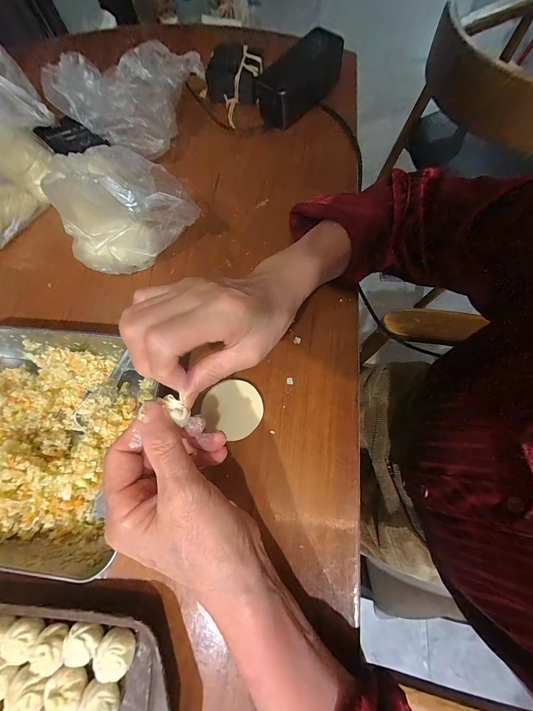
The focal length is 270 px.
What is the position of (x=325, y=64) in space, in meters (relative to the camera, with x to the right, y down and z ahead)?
(0.097, -0.481, 0.444)

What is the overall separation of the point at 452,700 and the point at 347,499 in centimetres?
32.9

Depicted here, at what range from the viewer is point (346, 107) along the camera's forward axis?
21.25 inches

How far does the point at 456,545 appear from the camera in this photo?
0.224 metres

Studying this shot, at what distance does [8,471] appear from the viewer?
0.760ft

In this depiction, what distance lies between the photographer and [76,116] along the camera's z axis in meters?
0.320

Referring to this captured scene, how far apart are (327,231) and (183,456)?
0.764 ft

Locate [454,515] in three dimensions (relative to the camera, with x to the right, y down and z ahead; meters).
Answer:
(0.159, 0.136, 0.228)

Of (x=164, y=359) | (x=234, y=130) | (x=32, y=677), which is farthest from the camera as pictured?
(x=234, y=130)

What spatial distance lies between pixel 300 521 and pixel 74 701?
20.5cm

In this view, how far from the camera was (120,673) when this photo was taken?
0.202 m

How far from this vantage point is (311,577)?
231 mm

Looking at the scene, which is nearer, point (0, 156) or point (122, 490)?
point (122, 490)

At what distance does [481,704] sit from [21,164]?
0.886 metres

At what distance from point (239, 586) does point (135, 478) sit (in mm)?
89

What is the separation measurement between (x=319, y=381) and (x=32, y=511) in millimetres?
294

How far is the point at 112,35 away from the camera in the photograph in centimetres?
54.2

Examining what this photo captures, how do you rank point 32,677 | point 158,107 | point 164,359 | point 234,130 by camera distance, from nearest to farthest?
point 164,359, point 32,677, point 158,107, point 234,130

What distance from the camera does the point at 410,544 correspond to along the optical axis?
0.425 metres

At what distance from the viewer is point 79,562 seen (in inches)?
8.69

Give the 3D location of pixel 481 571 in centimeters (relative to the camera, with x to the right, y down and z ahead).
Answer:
(16.4, 16.4, 20.5)

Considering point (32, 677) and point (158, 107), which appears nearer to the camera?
point (32, 677)

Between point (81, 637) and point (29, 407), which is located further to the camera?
point (29, 407)
